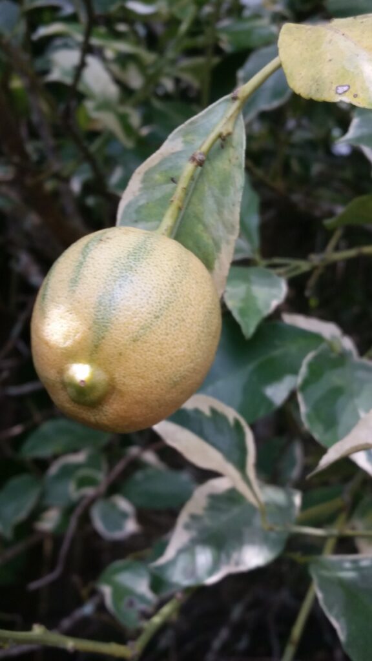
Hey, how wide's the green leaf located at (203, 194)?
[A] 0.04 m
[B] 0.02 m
[A] 0.04 m
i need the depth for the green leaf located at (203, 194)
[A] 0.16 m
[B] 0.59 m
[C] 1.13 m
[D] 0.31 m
[D] 0.31 m
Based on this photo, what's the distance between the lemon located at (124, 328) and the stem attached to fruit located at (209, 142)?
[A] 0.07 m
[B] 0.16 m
[A] 0.07 m
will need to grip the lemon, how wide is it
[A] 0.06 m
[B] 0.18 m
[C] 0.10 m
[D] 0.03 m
[A] 0.06 m
